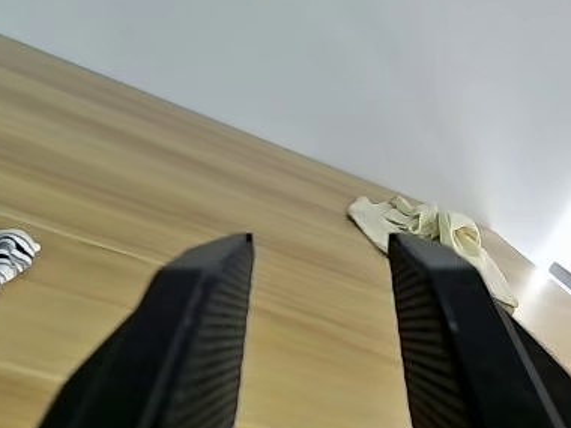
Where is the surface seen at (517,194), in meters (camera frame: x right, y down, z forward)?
(0.413, -0.035, 0.821)

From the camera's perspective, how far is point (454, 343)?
6.4cm

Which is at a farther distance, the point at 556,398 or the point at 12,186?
the point at 12,186

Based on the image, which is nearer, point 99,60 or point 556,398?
point 556,398

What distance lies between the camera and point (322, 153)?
747mm

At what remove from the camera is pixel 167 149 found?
52.7 cm

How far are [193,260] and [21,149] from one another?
0.379m

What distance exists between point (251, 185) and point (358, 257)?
0.153 metres

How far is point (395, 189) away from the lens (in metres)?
0.789

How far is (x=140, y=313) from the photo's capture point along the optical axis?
6.5cm

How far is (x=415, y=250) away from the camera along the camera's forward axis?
0.270 ft

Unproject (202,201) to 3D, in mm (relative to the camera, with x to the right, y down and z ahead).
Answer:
(-81, -12, 442)

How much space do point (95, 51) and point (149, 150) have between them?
24.3 centimetres

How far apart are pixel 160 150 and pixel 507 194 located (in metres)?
0.618

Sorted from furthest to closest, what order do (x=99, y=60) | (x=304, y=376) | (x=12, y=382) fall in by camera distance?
(x=99, y=60) > (x=304, y=376) > (x=12, y=382)

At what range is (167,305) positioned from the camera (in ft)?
0.216

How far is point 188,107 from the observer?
696 millimetres

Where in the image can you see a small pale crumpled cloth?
[427, 229]
